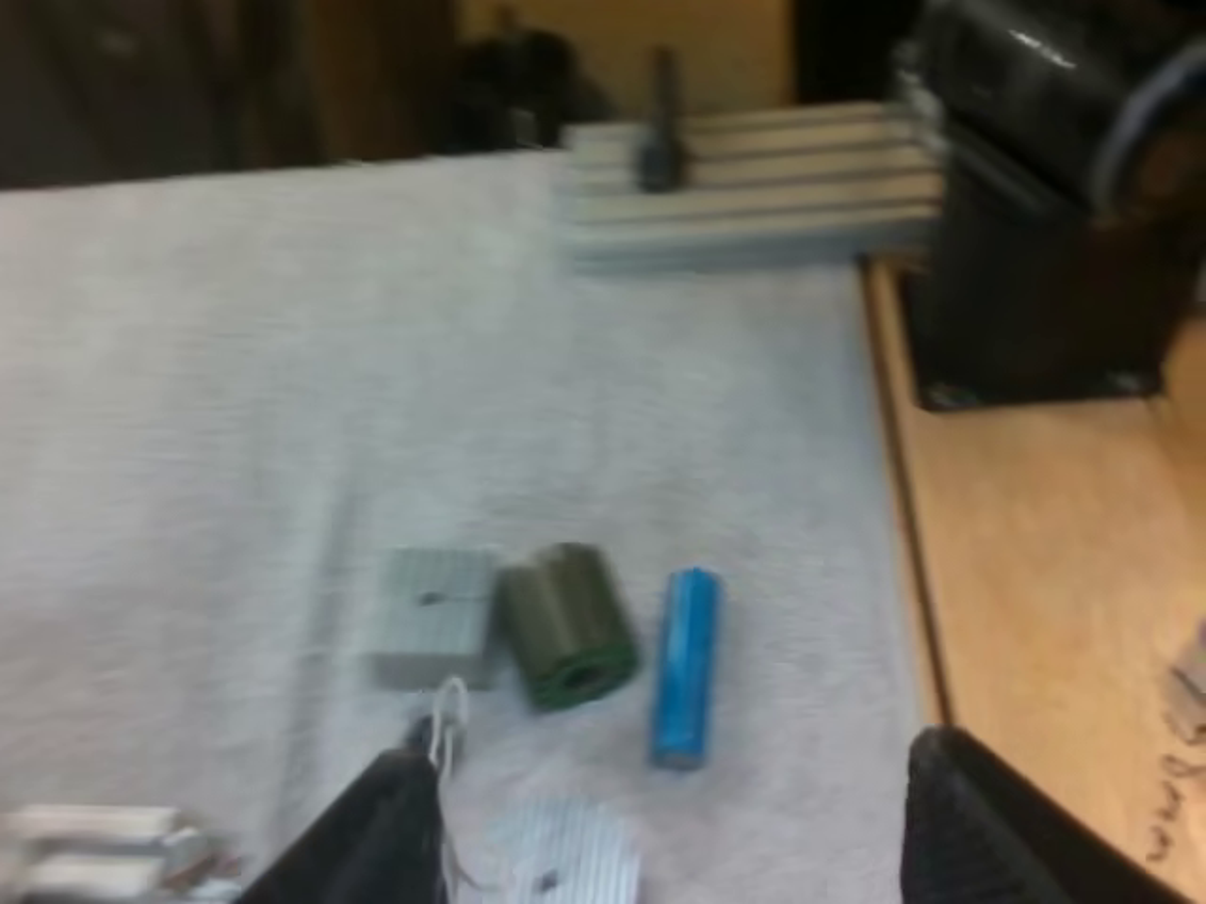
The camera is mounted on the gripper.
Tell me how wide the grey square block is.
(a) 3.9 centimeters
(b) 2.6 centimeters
a

